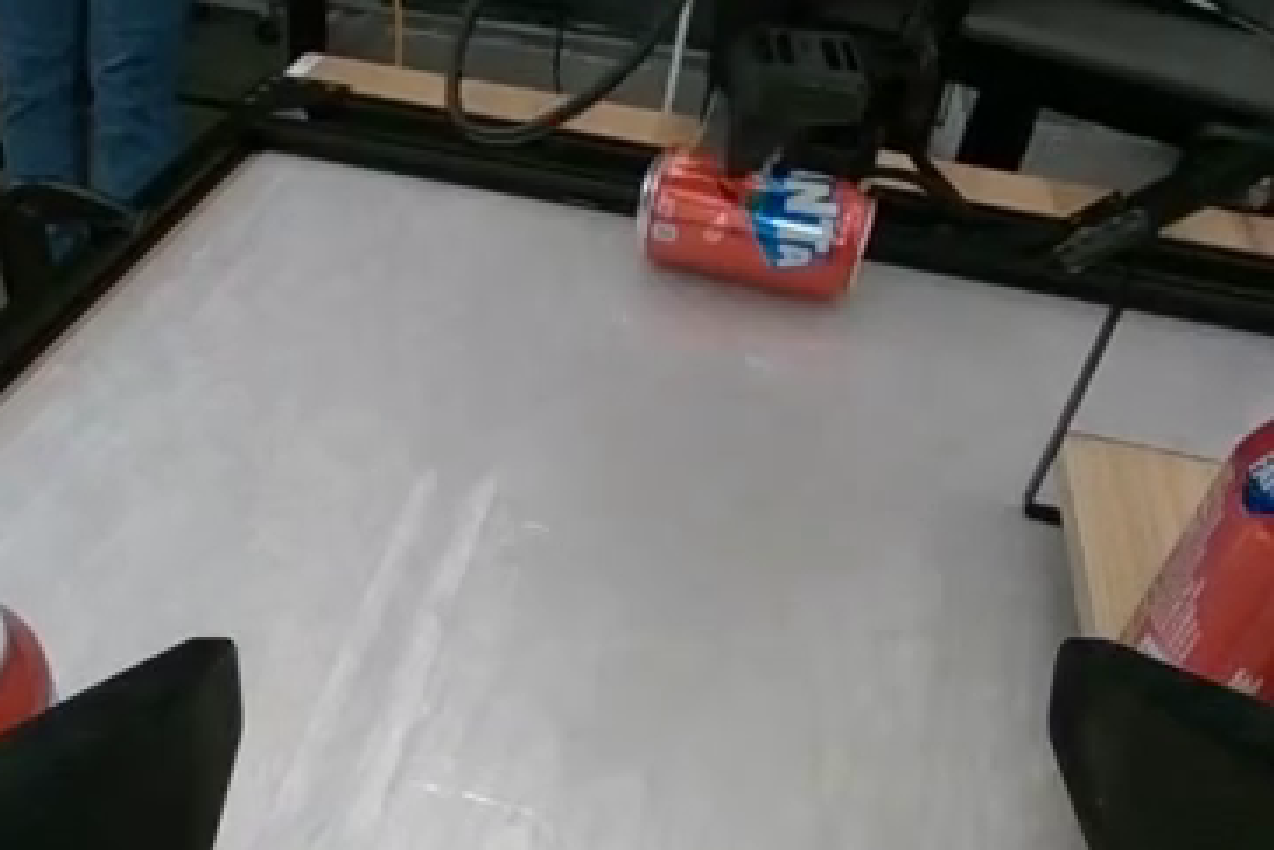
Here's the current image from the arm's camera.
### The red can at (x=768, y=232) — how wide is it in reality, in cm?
5.7 centimeters.

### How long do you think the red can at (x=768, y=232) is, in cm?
12.1 centimeters.

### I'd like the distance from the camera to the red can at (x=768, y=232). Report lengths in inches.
23.6 inches.

